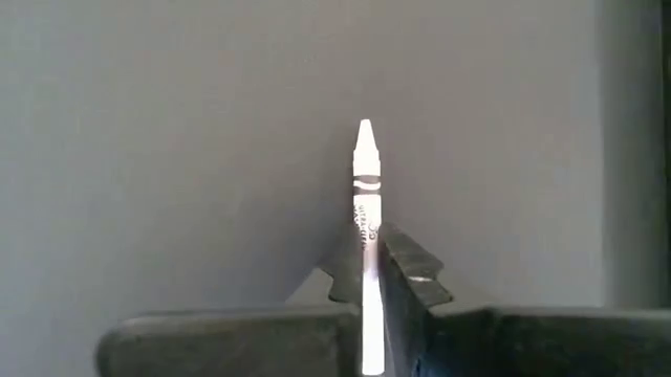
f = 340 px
Query: What's the depth to the white crayon seen at (365, 199)?
a) 107 millimetres
b) 59 millimetres
Result: a
Query: I want to know how far the surface at (636, 306) is from the camera.
a) 562 millimetres
b) 119 millimetres
c) 259 millimetres
d) 1220 millimetres
Result: b
Query: Distance of the surface at (252, 193) from the lens?
a) 110 millimetres
b) 359 millimetres
c) 649 millimetres
d) 198 millimetres
Result: a
